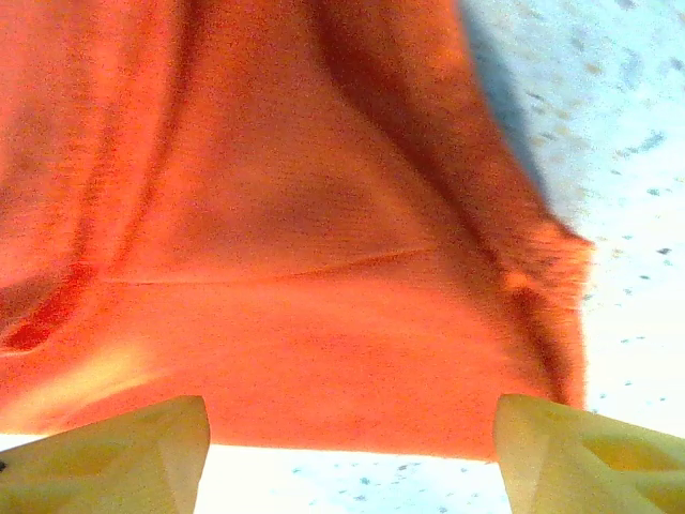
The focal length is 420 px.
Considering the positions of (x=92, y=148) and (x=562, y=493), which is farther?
(x=92, y=148)

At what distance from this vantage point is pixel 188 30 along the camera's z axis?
3.89 inches

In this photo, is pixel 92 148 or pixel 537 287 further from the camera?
pixel 92 148

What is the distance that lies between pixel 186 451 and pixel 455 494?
9.7cm

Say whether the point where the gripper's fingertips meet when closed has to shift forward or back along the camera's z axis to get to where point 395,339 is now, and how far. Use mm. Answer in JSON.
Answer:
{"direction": "forward", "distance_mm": 27}

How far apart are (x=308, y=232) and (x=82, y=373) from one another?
121 millimetres

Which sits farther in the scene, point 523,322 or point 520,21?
point 523,322

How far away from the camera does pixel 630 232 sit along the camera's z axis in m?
0.090

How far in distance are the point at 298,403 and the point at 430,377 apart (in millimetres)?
50

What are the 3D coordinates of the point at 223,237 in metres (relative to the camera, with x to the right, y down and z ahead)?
(-0.035, -0.007, 0.122)

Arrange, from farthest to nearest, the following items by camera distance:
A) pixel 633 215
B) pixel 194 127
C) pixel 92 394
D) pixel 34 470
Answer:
pixel 92 394, pixel 194 127, pixel 633 215, pixel 34 470

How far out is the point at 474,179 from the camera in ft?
0.313

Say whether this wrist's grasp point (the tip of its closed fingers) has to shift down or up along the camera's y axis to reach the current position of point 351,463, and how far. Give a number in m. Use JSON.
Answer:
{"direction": "down", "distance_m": 0.038}

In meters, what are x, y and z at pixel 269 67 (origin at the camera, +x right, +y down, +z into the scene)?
(-0.018, -0.045, 0.098)

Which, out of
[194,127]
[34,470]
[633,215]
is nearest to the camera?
[34,470]

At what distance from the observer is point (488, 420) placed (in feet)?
0.397

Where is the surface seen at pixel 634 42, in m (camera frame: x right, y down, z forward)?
(0.054, -0.041, 0.077)

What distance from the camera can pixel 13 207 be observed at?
133 millimetres

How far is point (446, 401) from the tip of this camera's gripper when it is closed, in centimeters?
4.3

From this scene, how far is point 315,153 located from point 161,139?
0.045 m

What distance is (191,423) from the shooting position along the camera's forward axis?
0.085 metres

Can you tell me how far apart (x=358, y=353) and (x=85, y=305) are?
3.94 inches

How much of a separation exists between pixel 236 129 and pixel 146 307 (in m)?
0.075

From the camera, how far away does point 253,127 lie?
107 mm

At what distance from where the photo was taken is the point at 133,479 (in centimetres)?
6.4

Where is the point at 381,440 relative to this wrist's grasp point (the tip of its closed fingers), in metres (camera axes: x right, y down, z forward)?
(0.011, 0.026, 0.047)

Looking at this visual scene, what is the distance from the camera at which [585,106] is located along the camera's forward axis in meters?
0.084
